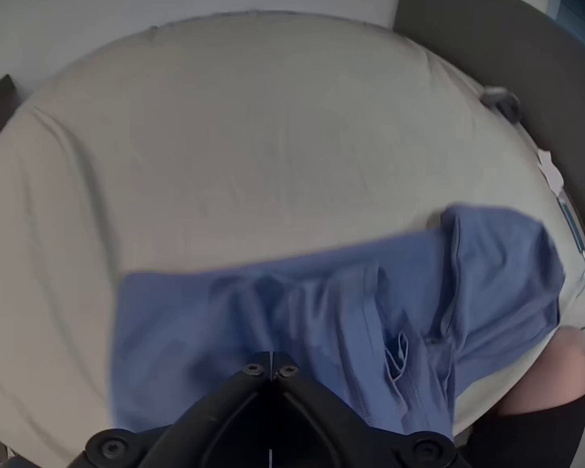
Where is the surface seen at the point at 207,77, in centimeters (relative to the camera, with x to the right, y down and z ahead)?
(-13.4, -26.5, 30.8)

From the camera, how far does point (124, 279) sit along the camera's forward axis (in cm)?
14.7

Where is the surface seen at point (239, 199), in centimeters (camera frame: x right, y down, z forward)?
(-4.5, -3.0, 19.1)

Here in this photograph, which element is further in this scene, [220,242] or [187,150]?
[187,150]

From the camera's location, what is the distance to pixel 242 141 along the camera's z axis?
0.23 metres

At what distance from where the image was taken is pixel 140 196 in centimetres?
18.5

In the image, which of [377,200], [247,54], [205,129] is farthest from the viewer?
[247,54]

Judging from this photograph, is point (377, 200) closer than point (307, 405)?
No

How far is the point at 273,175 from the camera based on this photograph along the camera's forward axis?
8.16 inches

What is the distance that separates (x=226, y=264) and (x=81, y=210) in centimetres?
18.1

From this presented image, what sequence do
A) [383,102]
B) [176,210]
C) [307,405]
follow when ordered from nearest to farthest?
[307,405] → [176,210] → [383,102]

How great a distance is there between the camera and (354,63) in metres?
0.38

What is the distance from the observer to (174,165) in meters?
0.21

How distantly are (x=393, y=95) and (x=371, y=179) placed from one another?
0.746 feet

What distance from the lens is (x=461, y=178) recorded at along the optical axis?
241 mm

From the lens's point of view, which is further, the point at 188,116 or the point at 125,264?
the point at 188,116

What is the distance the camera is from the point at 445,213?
0.20 meters

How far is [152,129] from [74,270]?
0.19m

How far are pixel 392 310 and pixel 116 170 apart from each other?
307 mm

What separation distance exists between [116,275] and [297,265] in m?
0.15

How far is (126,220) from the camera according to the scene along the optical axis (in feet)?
0.56

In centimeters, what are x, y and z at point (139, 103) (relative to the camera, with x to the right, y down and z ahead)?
(-23.4, -21.4, 27.1)

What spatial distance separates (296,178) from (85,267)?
8.39 inches
